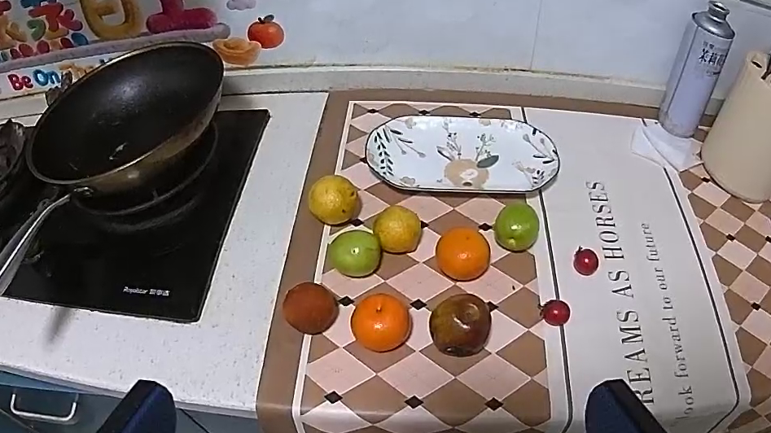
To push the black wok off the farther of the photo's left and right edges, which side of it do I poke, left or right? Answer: left
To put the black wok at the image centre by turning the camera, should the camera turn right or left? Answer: left
